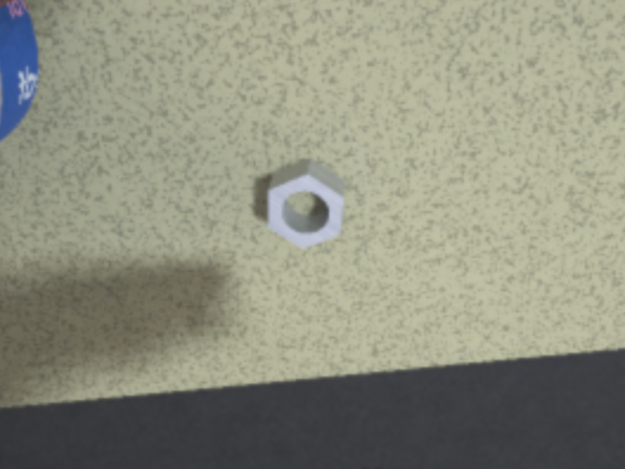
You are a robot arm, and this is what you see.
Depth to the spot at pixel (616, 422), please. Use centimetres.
around 124.3cm
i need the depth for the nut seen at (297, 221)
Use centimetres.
around 24.0cm
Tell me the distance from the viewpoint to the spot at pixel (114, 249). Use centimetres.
around 26.0cm
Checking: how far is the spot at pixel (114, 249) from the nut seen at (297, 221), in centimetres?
around 7.4cm
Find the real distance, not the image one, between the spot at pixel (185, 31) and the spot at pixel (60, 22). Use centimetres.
around 3.8cm
